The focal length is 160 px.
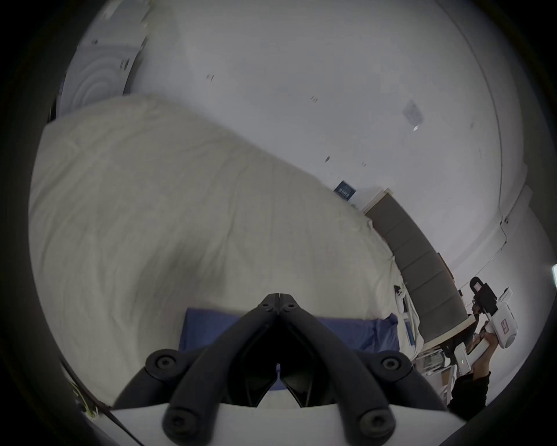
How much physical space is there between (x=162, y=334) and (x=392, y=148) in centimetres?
155.0

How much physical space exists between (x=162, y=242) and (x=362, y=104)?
1269 millimetres

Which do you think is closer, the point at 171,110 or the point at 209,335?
the point at 209,335

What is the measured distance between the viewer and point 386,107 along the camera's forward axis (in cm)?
80.9

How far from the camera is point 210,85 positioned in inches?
28.48

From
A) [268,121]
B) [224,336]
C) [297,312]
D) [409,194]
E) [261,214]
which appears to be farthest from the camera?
[409,194]

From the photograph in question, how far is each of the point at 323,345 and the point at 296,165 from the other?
1.173 m

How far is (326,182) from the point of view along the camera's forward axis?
122.6 cm

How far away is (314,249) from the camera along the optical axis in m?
0.510

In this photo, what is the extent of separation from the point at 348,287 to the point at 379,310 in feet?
0.665

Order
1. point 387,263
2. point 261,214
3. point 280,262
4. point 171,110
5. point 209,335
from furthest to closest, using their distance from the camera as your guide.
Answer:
point 387,263 → point 171,110 → point 261,214 → point 280,262 → point 209,335

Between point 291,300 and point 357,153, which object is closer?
point 291,300

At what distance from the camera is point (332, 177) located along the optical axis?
3.923 feet

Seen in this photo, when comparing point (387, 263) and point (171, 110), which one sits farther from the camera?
point (387, 263)

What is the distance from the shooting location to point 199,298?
228 millimetres

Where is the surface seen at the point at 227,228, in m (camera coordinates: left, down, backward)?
(0.115, 0.012, -0.359)

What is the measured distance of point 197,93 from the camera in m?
0.745

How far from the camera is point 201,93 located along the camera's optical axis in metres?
0.748

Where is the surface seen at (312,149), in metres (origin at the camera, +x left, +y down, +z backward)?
(-0.231, -0.513, -1.051)

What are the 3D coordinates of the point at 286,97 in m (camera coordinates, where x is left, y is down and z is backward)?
(-0.045, -0.772, -0.819)

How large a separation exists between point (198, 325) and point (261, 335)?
195 millimetres

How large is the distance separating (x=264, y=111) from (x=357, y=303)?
1.102 meters

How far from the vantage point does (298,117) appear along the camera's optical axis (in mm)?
907
